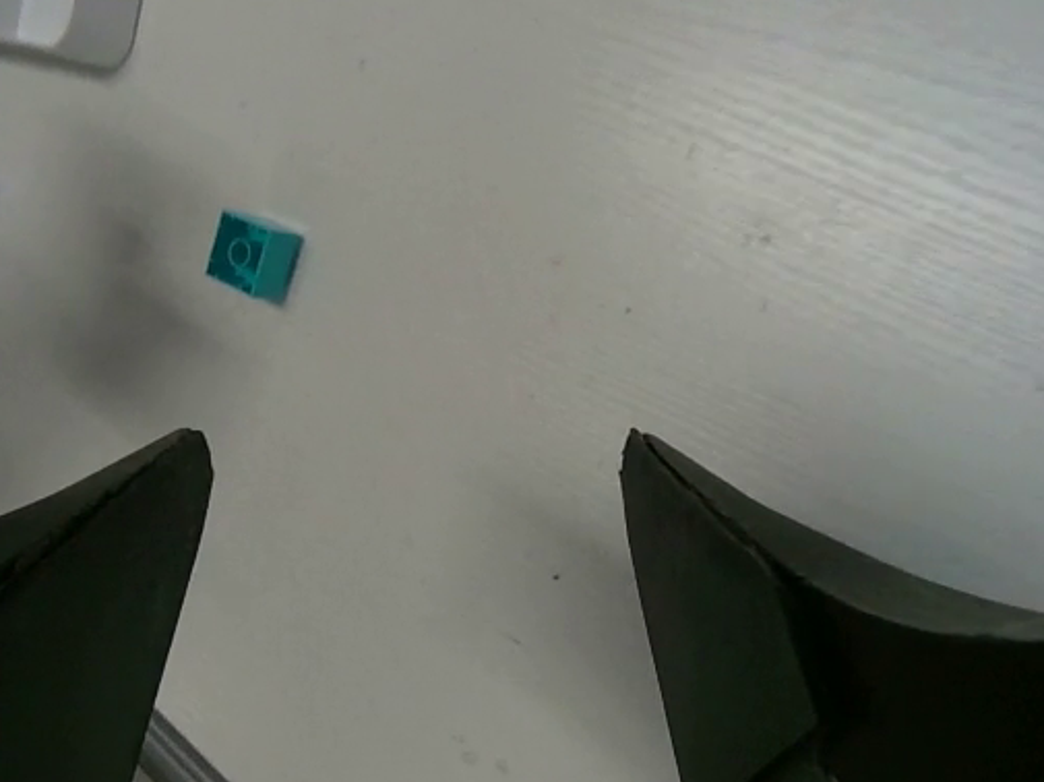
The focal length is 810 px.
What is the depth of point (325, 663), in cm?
36.9
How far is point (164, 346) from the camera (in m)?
0.419
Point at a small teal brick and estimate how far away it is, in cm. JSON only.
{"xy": [253, 257], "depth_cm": 36.1}
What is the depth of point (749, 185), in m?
0.276
